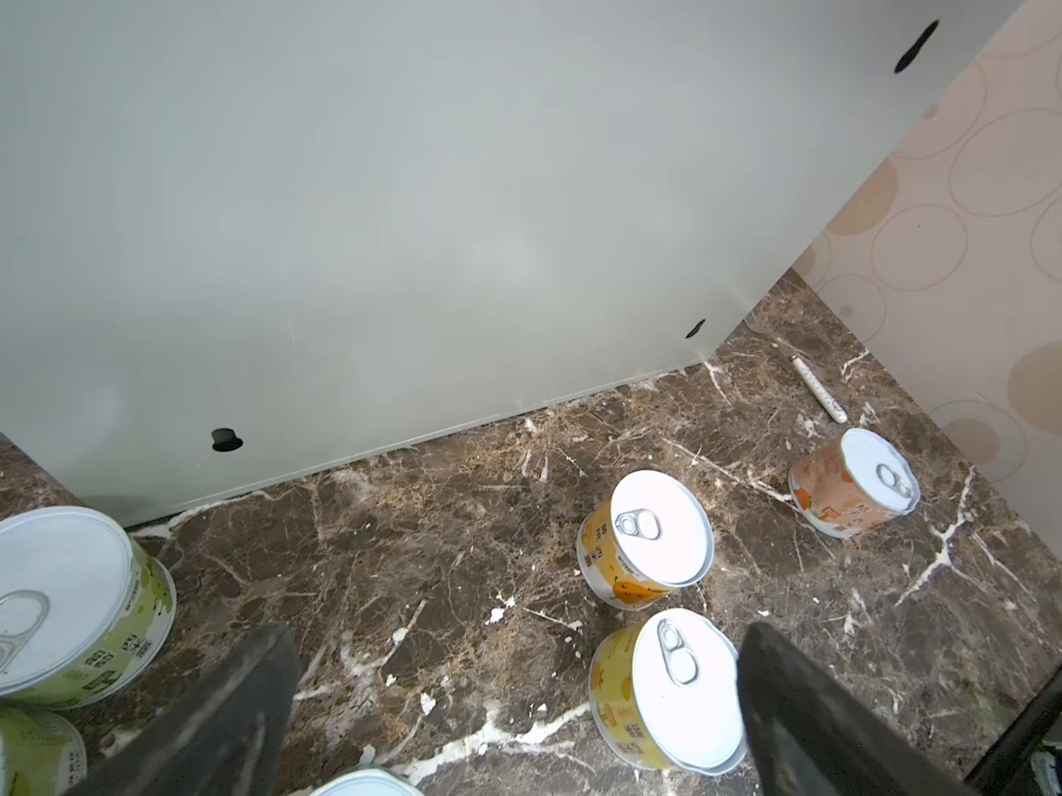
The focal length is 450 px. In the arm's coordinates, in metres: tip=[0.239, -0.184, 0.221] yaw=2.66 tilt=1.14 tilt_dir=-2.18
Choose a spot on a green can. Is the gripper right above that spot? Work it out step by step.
Green can: pixel (38, 617)
Where the gripper would land: (410, 726)
Offset right in the picture ≈ -0.169 m
Offset up in the picture ≈ 0.032 m
Picture right, in the arm's axes = (cos(yaw), sin(yaw)) = (cos(2.66), sin(2.66)) = (-0.886, 0.463)
Picture up, in the arm's axes = (-sin(yaw), cos(yaw)) = (-0.463, -0.886)
Move = offset right · picture right + offset up · picture up = -0.169 · (-0.886, 0.463) + 0.032 · (-0.463, -0.886) = (0.135, -0.107) m
Target = tip + move = (0.239, -0.184) + (0.135, -0.107) = (0.374, -0.291) m
Distance to move = √(0.135² + (-0.107)²) = 0.172 m
Lined up (within 0.02 m)? 0.172 ≥ 0.02, so no
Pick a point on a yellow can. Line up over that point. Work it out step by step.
Yellow can: pixel (645, 540)
Where the gripper would land: (410, 726)
Offset right in the picture ≈ 0.133 m
Offset up in the picture ≈ 0.090 m
Picture right, in the arm's axes = (cos(yaw), sin(yaw)) = (cos(2.66), sin(2.66)) = (-0.886, 0.463)
Picture up, in the arm's axes = (-sin(yaw), cos(yaw)) = (-0.463, -0.886)
Move = offset right · picture right + offset up · picture up = 0.133 · (-0.886, 0.463) + 0.090 · (-0.463, -0.886) = (-0.160, -0.018) m
Target = tip + move = (0.239, -0.184) + (-0.160, -0.018) = (0.079, -0.202) m
Distance to move = √((-0.160)² + (-0.018)²) = 0.161 m
Already lined up (within 0.02 m)? 0.161 ≥ 0.02, so no
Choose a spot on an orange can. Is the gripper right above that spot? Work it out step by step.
Orange can: pixel (853, 485)
Where the gripper would land: (410, 726)
Offset right in the picture ≈ 0.341 m
Offset up in the picture ≈ 0.153 m
Picture right, in the arm's axes = (cos(yaw), sin(yaw)) = (cos(2.66), sin(2.66)) = (-0.886, 0.463)
Picture up, in the arm's axes = (-sin(yaw), cos(yaw)) = (-0.463, -0.886)
Move = offset right · picture right + offset up · picture up = 0.341 · (-0.886, 0.463) + 0.153 · (-0.463, -0.886) = (-0.373, 0.022) m
Target = tip + move = (0.239, -0.184) + (-0.373, 0.022) = (-0.134, -0.162) m
Distance to move = √((-0.373)² + 0.022²) = 0.374 m
Lined up (within 0.02 m)? 0.374 ≥ 0.02, so no
